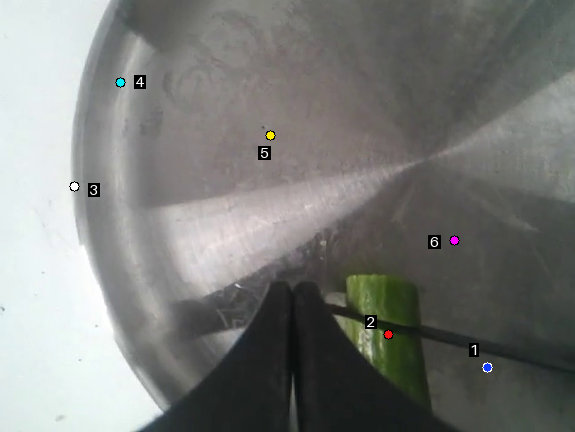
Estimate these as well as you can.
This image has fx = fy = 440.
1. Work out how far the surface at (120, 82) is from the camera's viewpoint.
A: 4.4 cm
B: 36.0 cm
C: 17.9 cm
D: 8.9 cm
C
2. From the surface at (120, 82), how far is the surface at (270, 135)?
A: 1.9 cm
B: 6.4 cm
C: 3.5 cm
B
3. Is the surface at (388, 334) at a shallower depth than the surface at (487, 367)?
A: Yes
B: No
A
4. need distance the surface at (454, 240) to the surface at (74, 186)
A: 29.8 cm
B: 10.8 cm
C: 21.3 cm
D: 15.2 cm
D
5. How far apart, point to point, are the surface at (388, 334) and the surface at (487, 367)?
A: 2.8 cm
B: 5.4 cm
B
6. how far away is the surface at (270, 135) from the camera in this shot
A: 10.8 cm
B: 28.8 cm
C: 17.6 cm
C
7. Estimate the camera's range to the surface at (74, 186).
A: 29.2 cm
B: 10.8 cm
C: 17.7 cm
C
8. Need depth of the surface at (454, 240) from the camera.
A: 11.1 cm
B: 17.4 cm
B
